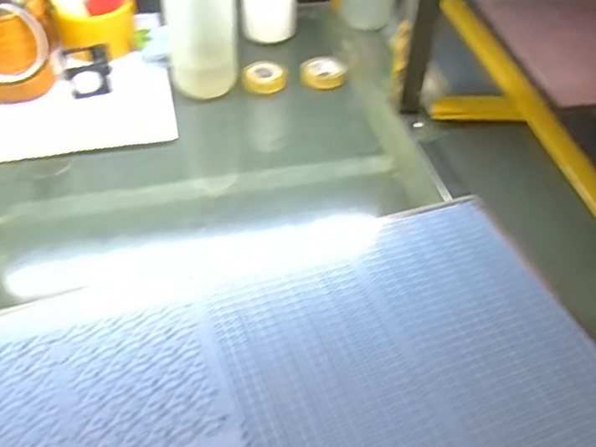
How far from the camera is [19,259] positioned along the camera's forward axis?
1.715 feet

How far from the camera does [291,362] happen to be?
0.460 m

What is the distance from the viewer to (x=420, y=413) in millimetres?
435

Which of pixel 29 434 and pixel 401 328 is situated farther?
pixel 401 328

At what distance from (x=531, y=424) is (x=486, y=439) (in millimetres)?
36

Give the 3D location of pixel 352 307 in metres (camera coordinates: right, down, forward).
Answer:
(0.045, 0.069, 0.500)

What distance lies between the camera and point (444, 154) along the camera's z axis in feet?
2.307

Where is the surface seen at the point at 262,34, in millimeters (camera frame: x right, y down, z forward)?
(-46, -246, 789)

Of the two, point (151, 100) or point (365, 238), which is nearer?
point (365, 238)

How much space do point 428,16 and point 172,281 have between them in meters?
0.372

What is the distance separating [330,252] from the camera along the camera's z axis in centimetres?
54.3

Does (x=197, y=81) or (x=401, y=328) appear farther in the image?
(x=197, y=81)

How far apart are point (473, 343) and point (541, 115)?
1.107ft

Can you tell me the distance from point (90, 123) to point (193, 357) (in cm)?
33.0

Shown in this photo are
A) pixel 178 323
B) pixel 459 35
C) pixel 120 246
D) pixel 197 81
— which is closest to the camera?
pixel 178 323

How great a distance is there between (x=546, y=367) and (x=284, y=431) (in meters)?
0.207

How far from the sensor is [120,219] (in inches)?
22.08

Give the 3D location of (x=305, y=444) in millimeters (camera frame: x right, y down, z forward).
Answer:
(5, 152, 415)

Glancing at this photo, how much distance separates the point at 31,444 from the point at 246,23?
0.563 m

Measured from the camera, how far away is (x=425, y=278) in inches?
20.60

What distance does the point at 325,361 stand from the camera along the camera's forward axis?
0.463 metres

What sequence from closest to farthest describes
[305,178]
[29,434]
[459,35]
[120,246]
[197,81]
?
[29,434]
[120,246]
[305,178]
[197,81]
[459,35]

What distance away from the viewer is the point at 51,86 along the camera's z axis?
0.712m
